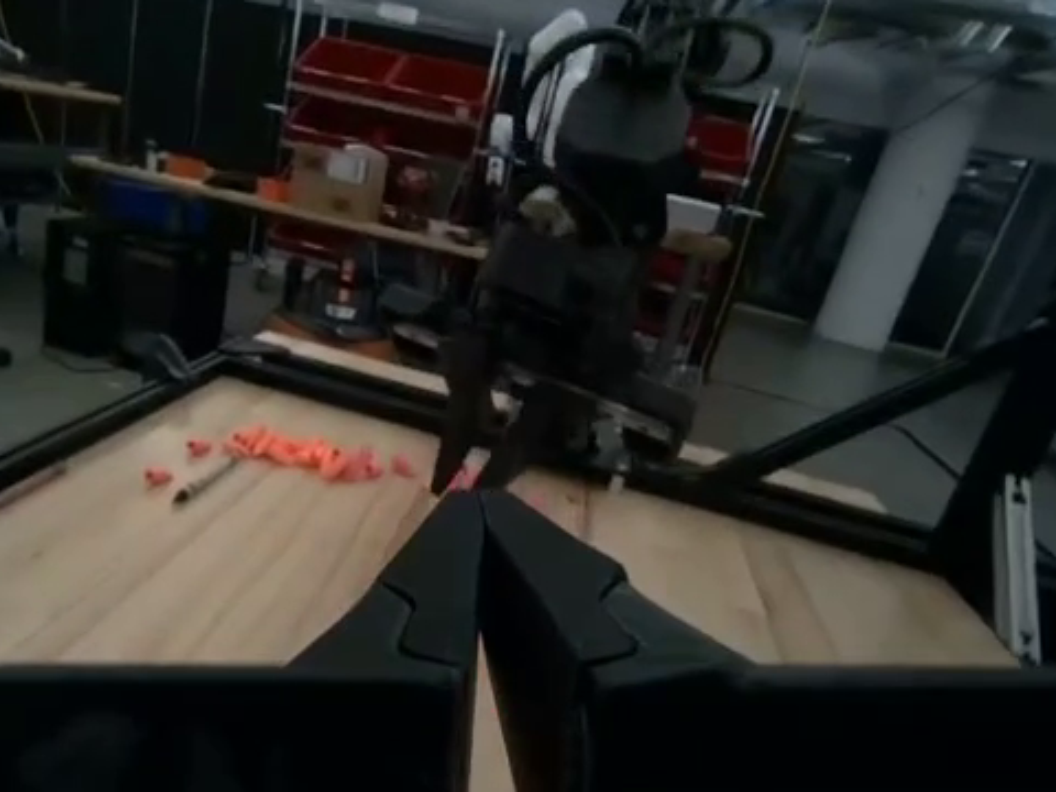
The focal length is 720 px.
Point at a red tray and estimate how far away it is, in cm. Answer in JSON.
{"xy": [344, 64], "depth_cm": 364.8}
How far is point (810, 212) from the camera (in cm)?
517.5
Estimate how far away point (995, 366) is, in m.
0.625
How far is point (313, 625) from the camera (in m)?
0.414
